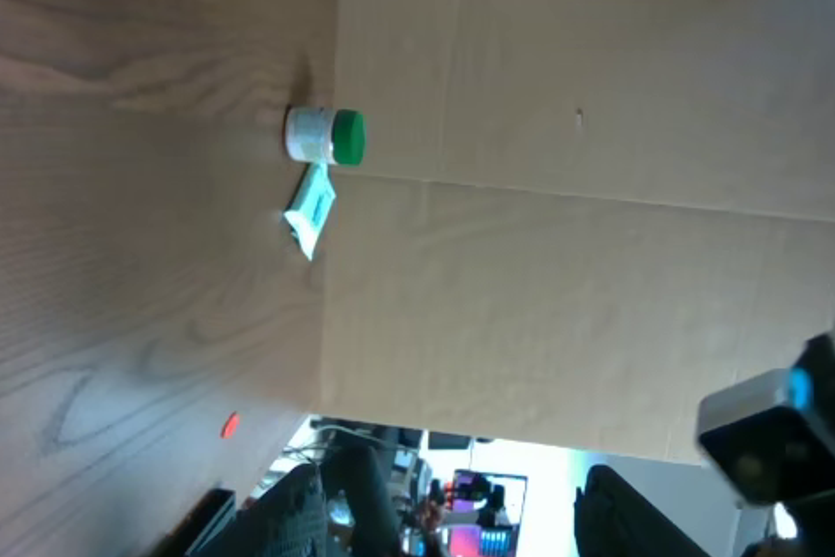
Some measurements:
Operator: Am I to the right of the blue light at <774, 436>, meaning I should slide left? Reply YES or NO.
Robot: NO
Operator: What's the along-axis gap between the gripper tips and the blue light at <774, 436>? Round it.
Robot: I'd say 4 in.
